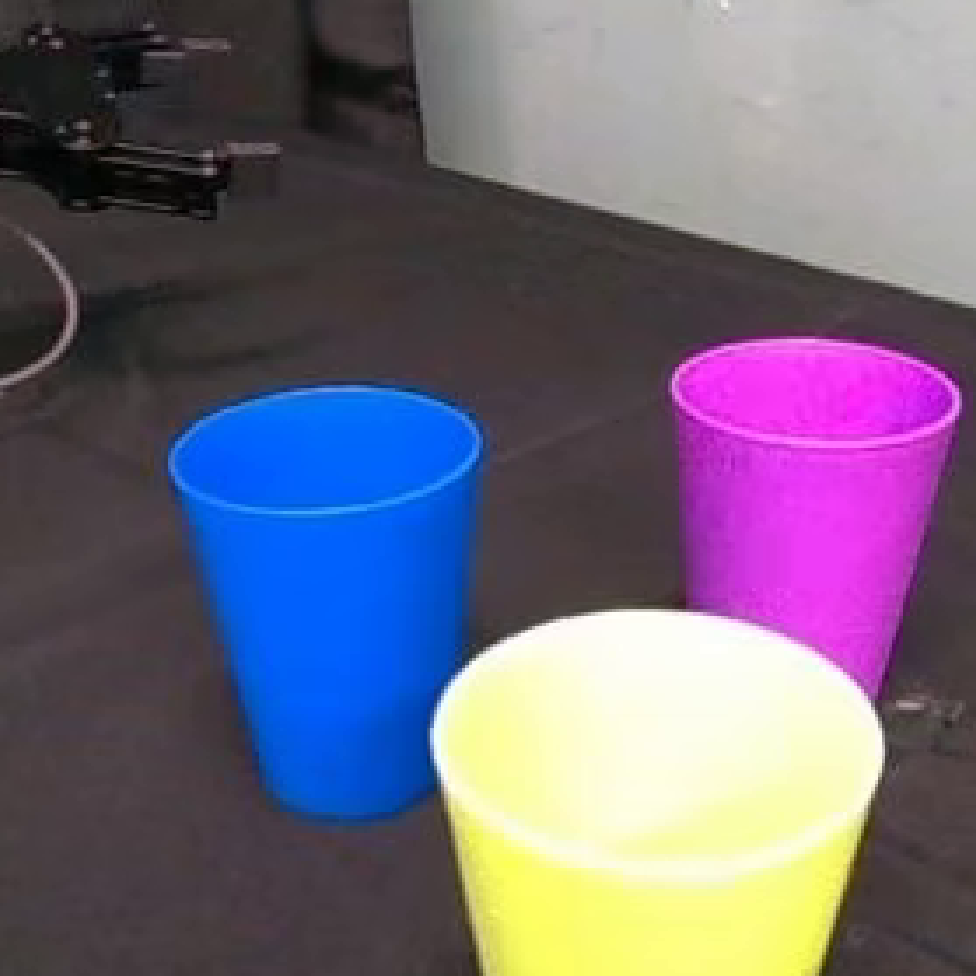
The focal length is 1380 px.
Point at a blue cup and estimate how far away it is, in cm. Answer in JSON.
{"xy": [337, 631], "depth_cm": 27.4}
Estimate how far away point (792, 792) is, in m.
0.21
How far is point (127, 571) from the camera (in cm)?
40.8
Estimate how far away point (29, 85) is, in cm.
47.6
